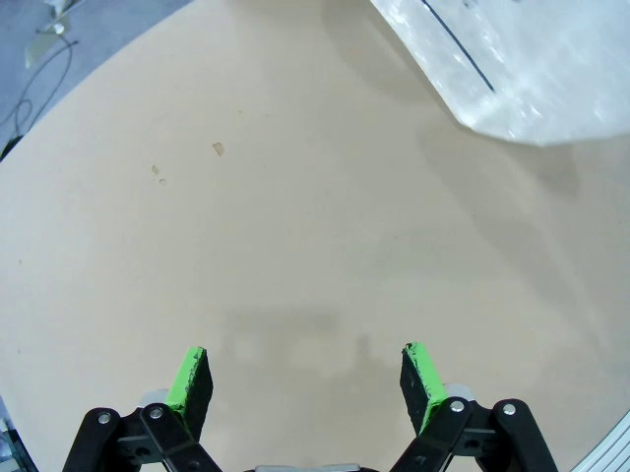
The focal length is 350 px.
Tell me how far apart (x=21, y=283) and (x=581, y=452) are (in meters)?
0.576

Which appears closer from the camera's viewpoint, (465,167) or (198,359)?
(198,359)

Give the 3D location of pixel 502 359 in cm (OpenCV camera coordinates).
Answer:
(13.8, 8.0, 24.0)

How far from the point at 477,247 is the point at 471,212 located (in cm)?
2.7

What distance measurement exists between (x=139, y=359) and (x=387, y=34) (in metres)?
0.359

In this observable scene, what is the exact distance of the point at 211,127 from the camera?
282 millimetres

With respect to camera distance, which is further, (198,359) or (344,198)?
(344,198)

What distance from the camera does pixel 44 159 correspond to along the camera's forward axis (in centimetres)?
29.8

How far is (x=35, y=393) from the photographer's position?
0.874 feet

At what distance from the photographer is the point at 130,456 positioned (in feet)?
0.275

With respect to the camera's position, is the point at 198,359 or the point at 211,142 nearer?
the point at 198,359

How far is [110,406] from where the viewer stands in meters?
0.260

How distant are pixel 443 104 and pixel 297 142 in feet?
0.412

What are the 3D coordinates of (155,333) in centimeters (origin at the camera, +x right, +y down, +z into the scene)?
(-13.7, 6.5, 26.4)

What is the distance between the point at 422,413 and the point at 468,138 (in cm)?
23.0

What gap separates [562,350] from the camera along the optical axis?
23.5cm

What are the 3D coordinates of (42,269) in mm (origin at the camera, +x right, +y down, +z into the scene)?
(-282, 15, 281)

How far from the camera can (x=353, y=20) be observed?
11.12 inches

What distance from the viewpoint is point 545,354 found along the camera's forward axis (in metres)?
0.236

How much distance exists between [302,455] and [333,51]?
338 millimetres

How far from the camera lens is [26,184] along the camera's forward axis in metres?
0.297
